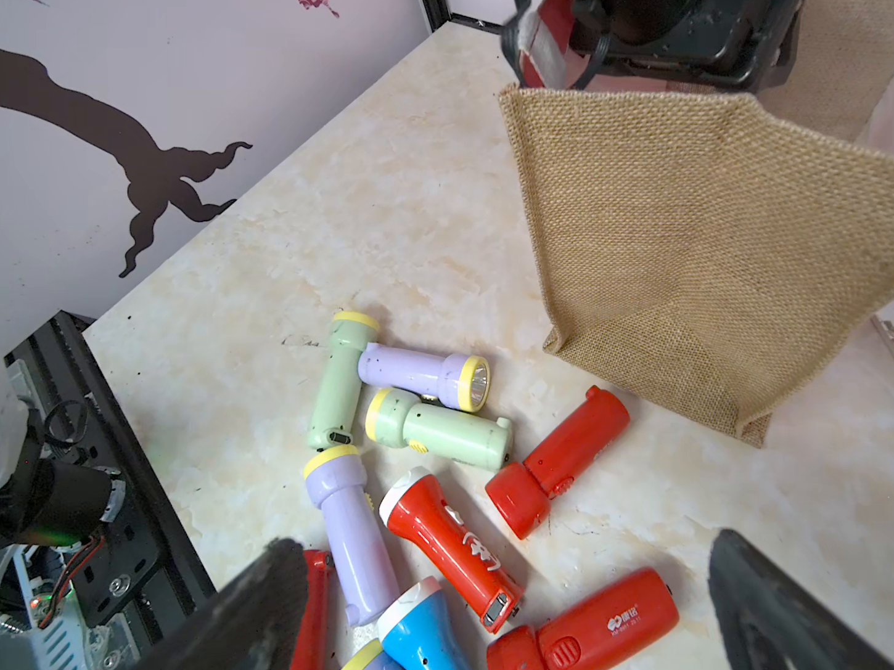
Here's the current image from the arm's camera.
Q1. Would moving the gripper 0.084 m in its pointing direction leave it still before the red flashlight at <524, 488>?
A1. Yes

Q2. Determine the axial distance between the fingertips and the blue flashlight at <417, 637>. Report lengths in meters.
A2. 0.094 m

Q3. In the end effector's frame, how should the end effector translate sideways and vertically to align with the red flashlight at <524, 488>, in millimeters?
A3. 11 mm right and 146 mm down

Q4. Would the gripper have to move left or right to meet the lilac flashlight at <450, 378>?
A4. Left

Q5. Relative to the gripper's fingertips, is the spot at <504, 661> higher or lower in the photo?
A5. Lower

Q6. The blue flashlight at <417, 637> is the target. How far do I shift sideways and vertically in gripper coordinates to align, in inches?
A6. 2.3 in left and 8.0 in down

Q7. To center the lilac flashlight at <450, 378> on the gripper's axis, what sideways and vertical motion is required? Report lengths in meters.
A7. 0.050 m left and 0.106 m down

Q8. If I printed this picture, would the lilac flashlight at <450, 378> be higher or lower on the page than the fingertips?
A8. Higher

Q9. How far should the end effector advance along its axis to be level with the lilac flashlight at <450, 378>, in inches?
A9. 9.1 in

